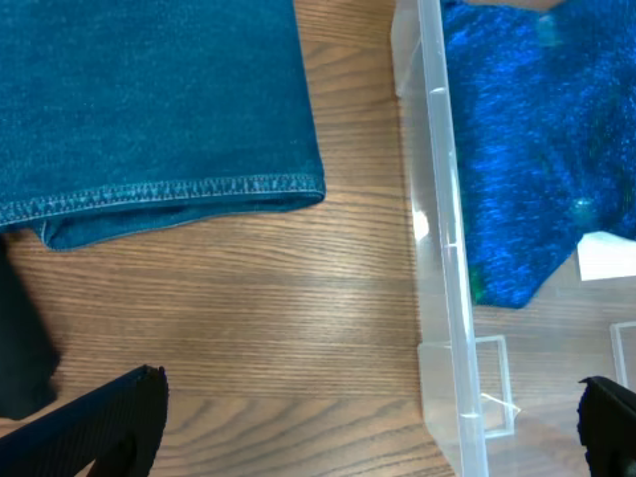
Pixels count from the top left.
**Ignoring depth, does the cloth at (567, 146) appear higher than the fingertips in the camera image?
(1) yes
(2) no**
1

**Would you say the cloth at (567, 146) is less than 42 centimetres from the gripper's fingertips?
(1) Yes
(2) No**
1

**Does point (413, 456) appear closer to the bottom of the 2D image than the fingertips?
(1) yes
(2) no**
1

